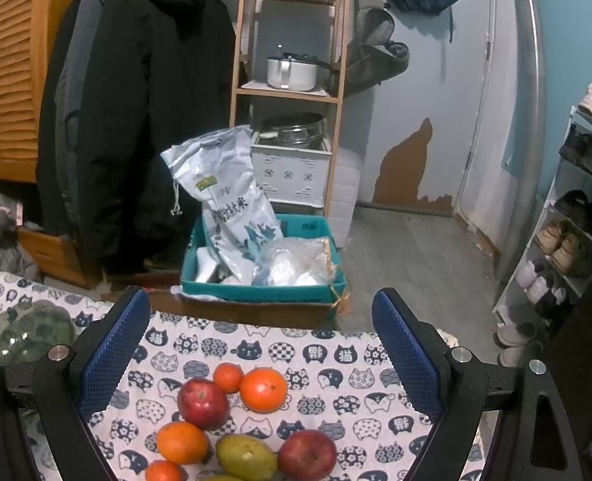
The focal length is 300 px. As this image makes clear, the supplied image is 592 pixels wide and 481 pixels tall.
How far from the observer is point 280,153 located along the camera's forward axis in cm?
78.6

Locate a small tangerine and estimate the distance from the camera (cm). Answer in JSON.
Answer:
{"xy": [227, 377], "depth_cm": 38.6}

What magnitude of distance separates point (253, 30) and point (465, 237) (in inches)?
61.78

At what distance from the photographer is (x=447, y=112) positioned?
1.48 metres

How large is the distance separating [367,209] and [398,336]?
175.8cm

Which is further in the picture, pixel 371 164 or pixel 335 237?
pixel 371 164

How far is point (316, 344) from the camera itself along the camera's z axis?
477 millimetres

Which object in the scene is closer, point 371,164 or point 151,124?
point 151,124

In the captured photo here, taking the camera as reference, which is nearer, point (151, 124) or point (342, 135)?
point (151, 124)

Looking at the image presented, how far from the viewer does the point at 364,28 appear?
0.69 m

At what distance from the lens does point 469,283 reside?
1278mm

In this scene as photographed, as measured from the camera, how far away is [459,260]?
1432 mm

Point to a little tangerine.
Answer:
[163, 475]

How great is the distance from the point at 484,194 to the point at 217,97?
1.58 m

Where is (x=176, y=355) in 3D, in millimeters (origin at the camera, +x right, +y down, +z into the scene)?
(-182, 187, 429)

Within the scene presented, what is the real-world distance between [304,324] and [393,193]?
129.3 centimetres

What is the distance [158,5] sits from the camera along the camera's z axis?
51.3 centimetres

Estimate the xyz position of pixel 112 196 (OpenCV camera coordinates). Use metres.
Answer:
(-0.435, -0.098, 0.620)

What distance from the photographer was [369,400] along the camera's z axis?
0.41 m

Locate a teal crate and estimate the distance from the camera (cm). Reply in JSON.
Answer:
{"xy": [266, 292], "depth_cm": 62.3}
